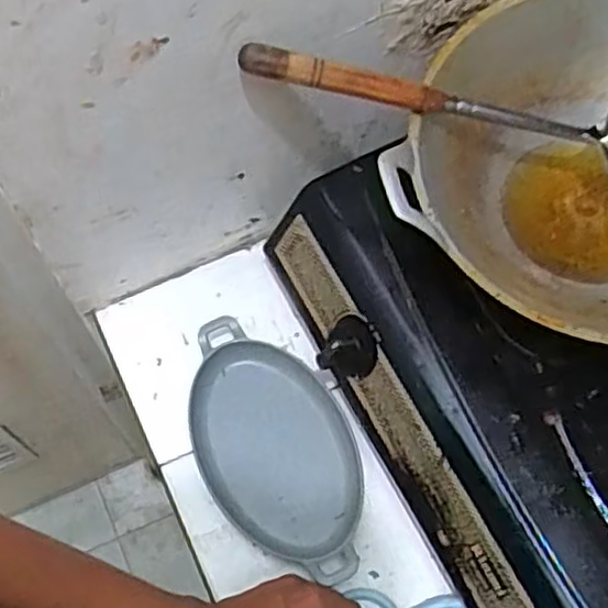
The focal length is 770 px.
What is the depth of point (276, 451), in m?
0.679
